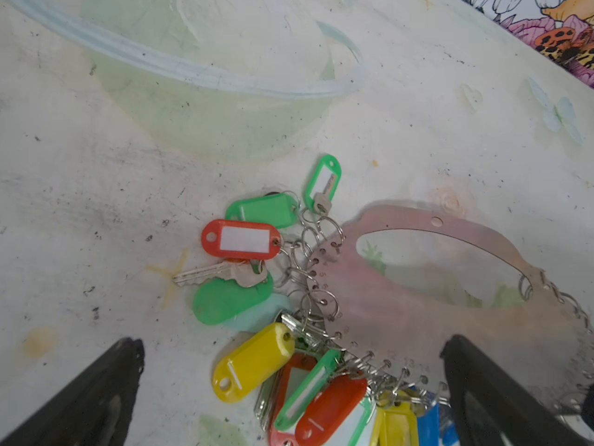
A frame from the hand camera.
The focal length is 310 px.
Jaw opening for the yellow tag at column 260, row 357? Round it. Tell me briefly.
Something like 2 cm.

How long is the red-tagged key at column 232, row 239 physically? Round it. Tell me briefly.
Around 5 cm long.

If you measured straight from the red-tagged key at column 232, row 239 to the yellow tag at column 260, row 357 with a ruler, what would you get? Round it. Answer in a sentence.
The distance is about 6 cm.

